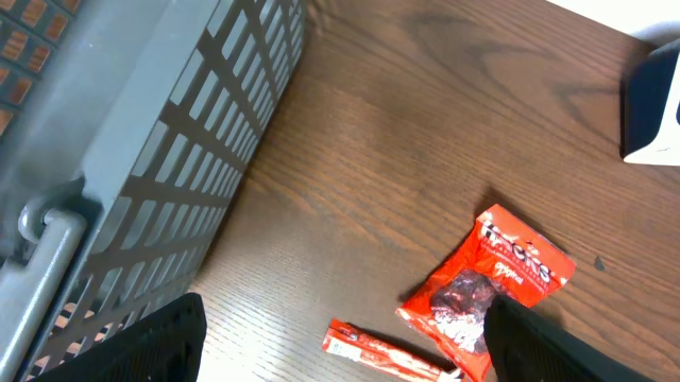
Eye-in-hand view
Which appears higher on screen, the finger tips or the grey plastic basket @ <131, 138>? the grey plastic basket @ <131, 138>
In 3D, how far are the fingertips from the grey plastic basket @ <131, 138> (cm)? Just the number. 9.2
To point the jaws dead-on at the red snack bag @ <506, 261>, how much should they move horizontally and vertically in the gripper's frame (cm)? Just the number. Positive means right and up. +16.6, -14.5
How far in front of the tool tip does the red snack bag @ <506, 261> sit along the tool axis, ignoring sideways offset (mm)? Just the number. 211
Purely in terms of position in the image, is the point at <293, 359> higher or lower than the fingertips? lower
